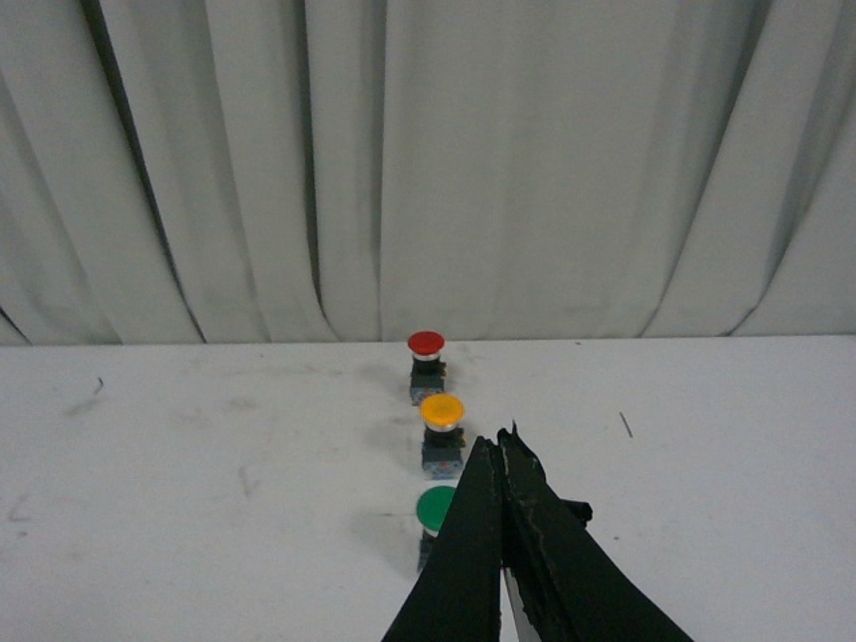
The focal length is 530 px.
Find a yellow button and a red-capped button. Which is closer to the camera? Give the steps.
Yellow button: at (442, 411), depth ≈ 44.9 cm
Red-capped button: at (425, 341), depth ≈ 54.1 cm
Depths: 44.9 < 54.1
Answer: yellow button
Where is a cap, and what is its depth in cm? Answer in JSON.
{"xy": [432, 500], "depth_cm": 36.5}
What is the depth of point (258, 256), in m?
0.58
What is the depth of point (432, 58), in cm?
47.4
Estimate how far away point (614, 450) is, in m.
0.51
